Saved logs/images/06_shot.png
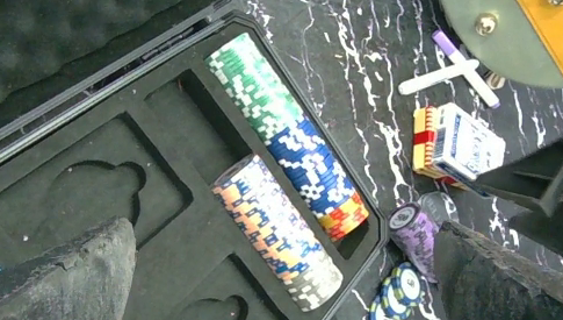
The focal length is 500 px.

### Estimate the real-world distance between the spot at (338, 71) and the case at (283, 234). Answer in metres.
about 0.206 m

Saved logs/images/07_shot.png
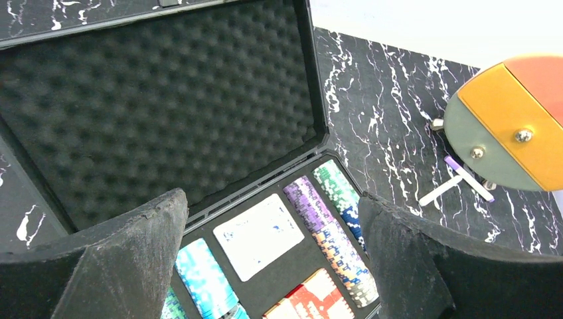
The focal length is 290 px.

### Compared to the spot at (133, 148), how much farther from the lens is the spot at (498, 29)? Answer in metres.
about 0.340 m

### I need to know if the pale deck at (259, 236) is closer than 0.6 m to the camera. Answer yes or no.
yes

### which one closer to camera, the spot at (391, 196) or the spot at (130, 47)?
the spot at (130, 47)

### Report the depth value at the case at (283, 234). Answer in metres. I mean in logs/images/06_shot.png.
about 0.317 m

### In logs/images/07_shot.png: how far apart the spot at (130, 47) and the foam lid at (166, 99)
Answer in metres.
about 0.057 m

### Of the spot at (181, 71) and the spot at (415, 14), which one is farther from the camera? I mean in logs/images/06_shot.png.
the spot at (415, 14)

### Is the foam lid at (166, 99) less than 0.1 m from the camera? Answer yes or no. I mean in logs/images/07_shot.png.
no

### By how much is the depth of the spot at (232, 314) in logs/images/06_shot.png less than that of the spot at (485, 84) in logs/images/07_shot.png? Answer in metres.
0.129 m

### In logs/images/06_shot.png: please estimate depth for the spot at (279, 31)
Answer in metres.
about 0.438 m

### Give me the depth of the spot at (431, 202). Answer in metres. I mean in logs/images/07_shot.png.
about 0.514 m

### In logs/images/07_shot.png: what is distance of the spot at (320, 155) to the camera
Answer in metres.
about 0.411 m

